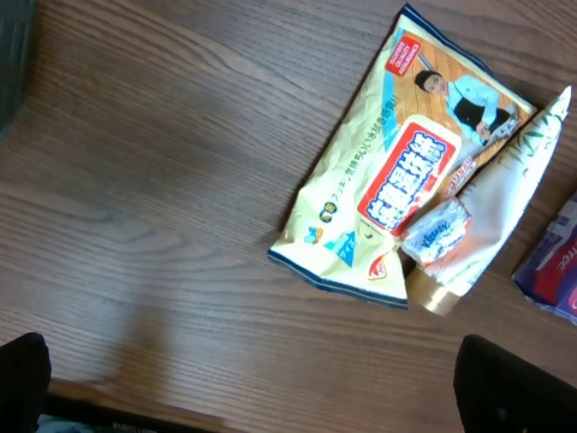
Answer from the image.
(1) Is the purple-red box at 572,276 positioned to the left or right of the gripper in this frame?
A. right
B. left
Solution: A
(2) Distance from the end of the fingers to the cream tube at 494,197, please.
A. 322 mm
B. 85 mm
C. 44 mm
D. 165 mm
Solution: A
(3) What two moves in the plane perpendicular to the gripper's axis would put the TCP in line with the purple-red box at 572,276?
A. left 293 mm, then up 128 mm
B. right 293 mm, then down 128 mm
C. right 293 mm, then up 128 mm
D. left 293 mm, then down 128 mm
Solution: B
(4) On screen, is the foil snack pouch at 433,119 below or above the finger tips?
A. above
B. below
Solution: A
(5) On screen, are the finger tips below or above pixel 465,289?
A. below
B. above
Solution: A
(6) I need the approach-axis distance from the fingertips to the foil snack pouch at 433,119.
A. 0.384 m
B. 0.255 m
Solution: B
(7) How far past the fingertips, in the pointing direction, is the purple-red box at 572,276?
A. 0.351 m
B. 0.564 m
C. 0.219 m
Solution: C
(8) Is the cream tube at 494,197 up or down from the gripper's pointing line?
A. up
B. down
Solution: B
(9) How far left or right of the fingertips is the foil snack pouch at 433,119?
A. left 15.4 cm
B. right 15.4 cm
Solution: B
